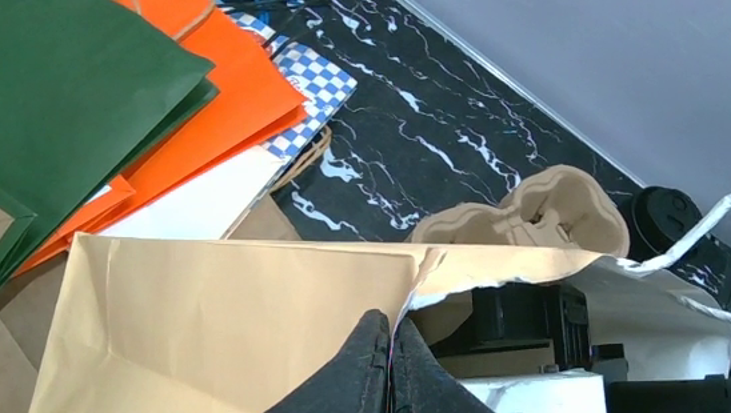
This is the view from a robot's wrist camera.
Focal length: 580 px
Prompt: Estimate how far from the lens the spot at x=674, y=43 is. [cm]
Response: approx. 59.2 centimetres

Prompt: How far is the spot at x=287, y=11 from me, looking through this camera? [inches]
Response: approx. 24.4 inches

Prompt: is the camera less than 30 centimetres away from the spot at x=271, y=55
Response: no

